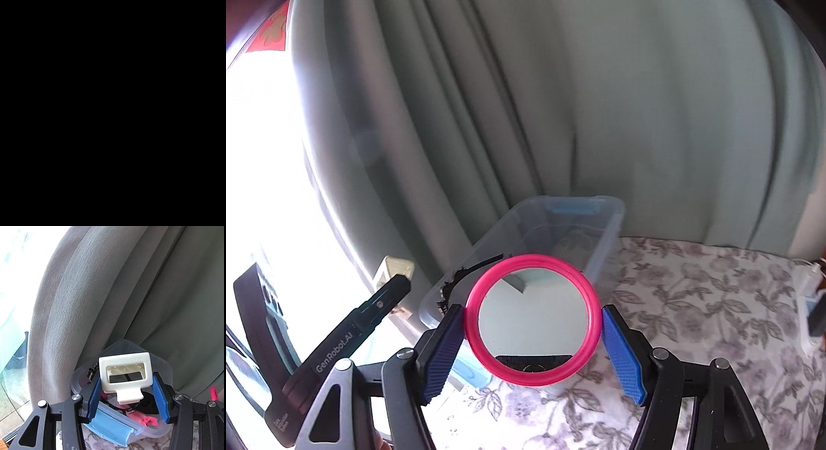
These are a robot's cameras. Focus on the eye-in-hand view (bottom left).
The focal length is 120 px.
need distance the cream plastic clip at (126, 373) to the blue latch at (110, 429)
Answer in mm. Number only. 130
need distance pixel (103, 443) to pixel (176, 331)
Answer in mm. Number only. 444
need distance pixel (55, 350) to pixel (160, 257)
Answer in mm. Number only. 414
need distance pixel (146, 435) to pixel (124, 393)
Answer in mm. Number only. 115
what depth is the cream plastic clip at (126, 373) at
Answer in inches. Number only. 4.3
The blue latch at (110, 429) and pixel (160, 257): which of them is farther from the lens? pixel (160, 257)
